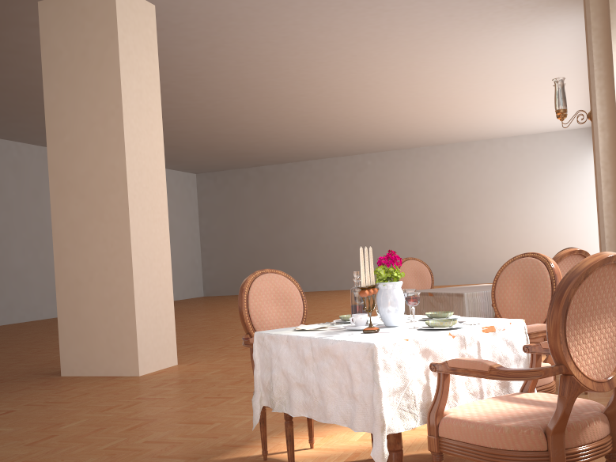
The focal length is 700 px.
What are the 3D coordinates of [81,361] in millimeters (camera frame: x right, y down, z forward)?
(-2155, 1243, 6614)

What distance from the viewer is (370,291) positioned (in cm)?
258

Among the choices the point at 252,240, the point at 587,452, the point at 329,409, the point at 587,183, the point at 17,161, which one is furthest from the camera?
the point at 252,240

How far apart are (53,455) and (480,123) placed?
14995 millimetres

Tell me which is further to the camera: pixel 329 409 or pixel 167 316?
pixel 167 316

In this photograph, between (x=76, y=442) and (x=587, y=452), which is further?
(x=76, y=442)

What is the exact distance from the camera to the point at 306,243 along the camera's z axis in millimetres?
21513

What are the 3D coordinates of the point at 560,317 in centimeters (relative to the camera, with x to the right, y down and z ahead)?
(71, 24, 195)

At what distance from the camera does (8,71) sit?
10.4 m

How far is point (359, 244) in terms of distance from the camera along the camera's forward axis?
2091 centimetres

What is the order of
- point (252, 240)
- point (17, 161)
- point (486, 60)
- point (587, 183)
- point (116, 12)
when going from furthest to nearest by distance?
point (252, 240) > point (587, 183) > point (17, 161) > point (486, 60) > point (116, 12)

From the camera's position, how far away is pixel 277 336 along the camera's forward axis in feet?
9.06

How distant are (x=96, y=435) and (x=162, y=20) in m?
5.95

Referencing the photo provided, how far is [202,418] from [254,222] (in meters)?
17.8

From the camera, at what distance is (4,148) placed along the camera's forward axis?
1529 cm

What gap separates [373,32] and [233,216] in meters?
13.4

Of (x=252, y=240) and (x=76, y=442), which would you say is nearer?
(x=76, y=442)

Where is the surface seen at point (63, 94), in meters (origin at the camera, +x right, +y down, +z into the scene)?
(-2.32, -1.30, 6.72)

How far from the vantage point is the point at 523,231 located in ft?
63.1

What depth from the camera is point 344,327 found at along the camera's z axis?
8.90 ft

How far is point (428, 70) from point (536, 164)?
8496mm

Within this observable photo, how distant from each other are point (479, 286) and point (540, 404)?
3.04 meters

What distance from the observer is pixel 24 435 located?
14.0 feet
